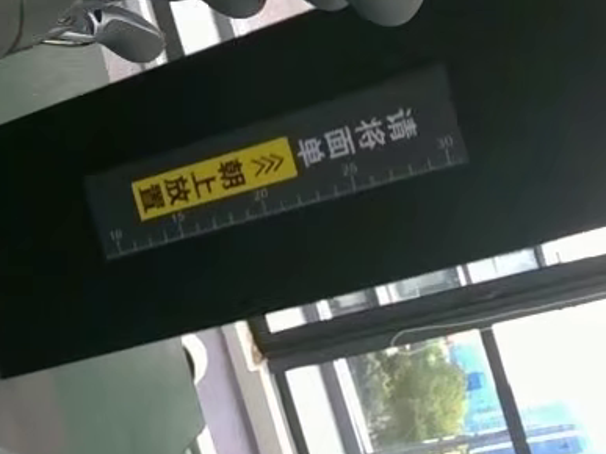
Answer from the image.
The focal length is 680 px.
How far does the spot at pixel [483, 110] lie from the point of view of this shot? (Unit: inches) 12.2 in
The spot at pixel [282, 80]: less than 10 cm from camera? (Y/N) N
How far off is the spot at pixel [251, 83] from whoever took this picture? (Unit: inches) 12.9 in
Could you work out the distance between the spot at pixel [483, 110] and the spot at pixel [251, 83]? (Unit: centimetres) 11.0 cm
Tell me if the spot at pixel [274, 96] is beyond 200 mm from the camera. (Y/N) Y
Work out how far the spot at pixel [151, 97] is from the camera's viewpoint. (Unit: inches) 13.4 in
